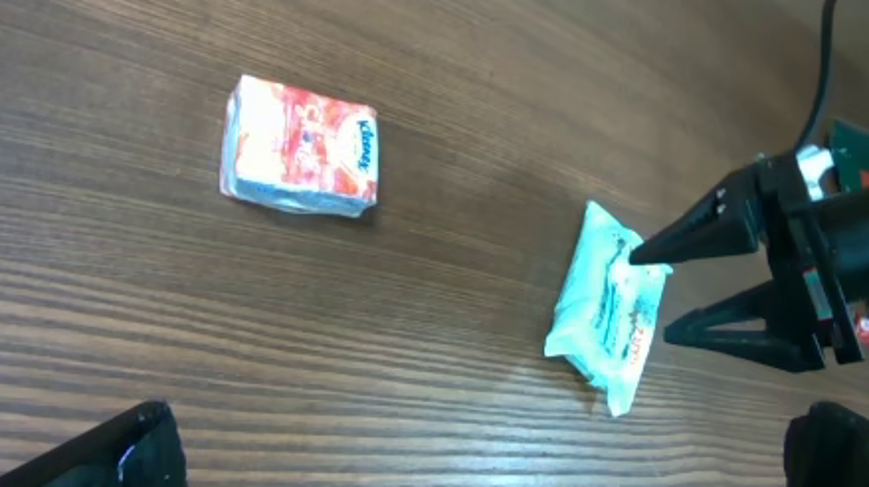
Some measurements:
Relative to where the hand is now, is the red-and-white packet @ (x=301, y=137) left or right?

left

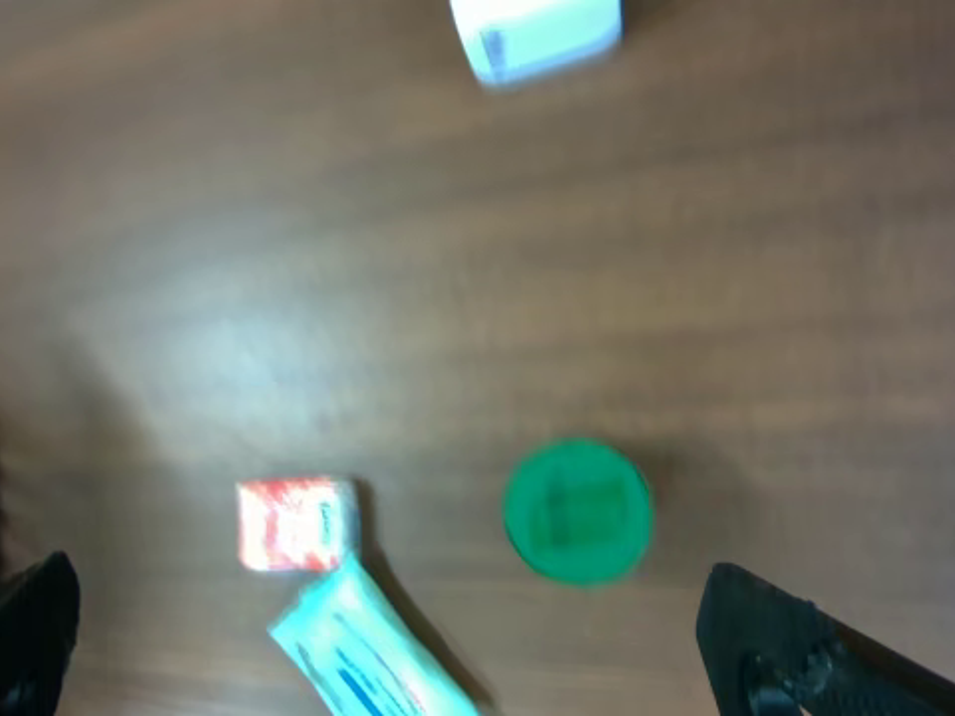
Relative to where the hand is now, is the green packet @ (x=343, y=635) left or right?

left

